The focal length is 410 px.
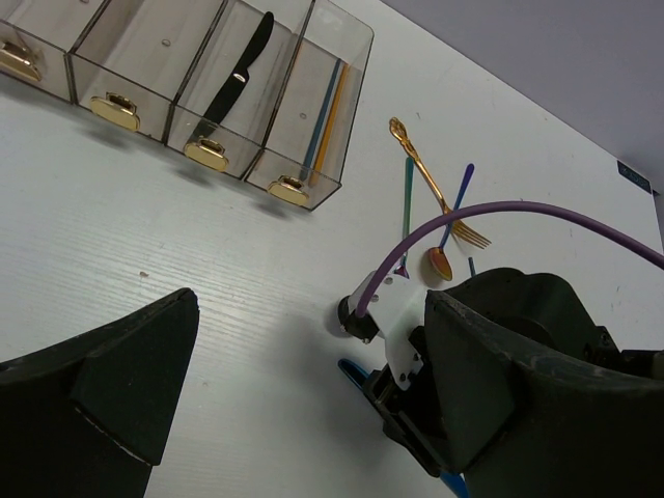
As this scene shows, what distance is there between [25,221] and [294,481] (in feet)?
0.996

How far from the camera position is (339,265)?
1.410ft

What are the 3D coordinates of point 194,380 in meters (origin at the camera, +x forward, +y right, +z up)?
(0.334, -0.107, -0.105)

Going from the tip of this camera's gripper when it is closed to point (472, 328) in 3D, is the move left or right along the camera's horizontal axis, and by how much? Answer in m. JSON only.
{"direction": "right", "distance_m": 0.043}

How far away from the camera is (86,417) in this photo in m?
0.082

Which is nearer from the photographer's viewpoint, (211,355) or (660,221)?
(211,355)

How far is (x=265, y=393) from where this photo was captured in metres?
0.356

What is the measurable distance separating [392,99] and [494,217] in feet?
0.706

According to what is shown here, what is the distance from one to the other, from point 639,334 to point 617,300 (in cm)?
6.5

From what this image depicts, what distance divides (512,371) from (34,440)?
8.6 cm

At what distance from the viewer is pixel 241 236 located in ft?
1.278

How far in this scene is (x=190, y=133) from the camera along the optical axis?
0.353m

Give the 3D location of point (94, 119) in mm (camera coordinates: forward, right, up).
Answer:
(359, -204, 118)

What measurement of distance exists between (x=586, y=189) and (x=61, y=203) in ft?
2.534

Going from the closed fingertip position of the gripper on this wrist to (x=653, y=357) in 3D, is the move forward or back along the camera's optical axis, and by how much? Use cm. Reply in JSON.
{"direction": "forward", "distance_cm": 5.8}

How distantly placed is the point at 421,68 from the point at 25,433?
63.3cm

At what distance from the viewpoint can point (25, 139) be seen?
32.9cm

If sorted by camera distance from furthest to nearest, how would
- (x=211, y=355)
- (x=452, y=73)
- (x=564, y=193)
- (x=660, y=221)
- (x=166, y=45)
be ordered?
(x=660, y=221), (x=564, y=193), (x=452, y=73), (x=166, y=45), (x=211, y=355)

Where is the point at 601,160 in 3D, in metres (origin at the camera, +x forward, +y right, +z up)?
(0.758, 0.521, 0.174)

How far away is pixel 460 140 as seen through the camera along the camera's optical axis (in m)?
0.582

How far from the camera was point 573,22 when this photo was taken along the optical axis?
571 mm

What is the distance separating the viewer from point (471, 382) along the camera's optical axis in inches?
3.96

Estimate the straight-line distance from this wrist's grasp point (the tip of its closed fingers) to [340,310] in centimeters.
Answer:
23.9

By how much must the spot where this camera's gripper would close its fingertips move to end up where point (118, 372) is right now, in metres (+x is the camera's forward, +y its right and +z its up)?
(-0.055, -0.043, -0.011)

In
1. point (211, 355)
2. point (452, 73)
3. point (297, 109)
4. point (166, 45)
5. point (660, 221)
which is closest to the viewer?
point (211, 355)

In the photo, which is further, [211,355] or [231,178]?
[231,178]

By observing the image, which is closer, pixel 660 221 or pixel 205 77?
pixel 205 77
